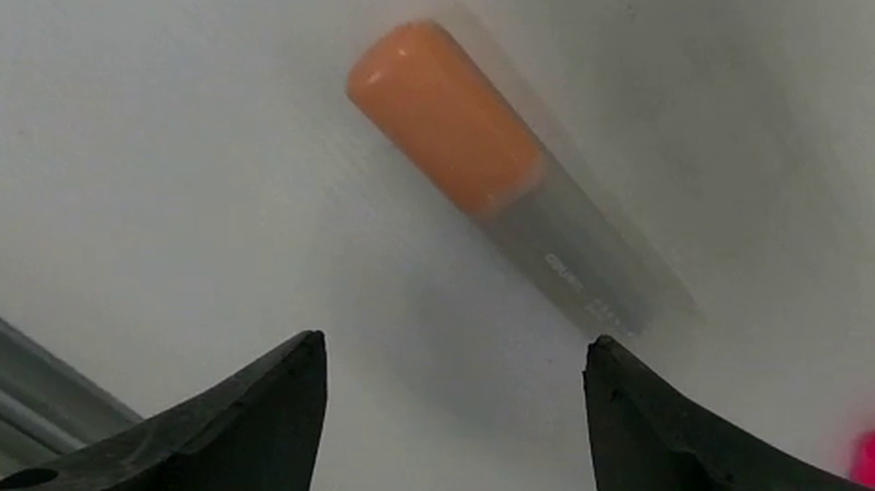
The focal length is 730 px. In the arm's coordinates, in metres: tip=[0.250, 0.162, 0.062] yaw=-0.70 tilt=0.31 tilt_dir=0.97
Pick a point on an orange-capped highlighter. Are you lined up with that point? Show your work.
Orange-capped highlighter: pixel (493, 189)
Where the gripper would land: (466, 232)
Offset right in the picture ~ 0.007 m
Offset up in the picture ~ 0.021 m
Picture right, in the arm's axes = (cos(yaw), sin(yaw)) = (cos(-0.70), sin(-0.70)) = (0.765, -0.644)
Picture up, in the arm's axes = (-sin(yaw), cos(yaw)) = (0.644, 0.765)
Move = offset right * picture right + offset up * picture up = 0.007 * (0.765, -0.644) + 0.021 * (0.644, 0.765) = (0.019, 0.012) m
Target = tip + move = (0.250, 0.162) + (0.019, 0.012) = (0.269, 0.174) m
Distance to move = sqrt(0.019**2 + 0.012**2) = 0.022 m
Lined up (within 0.02 m)? 0.022 >= 0.02, so no
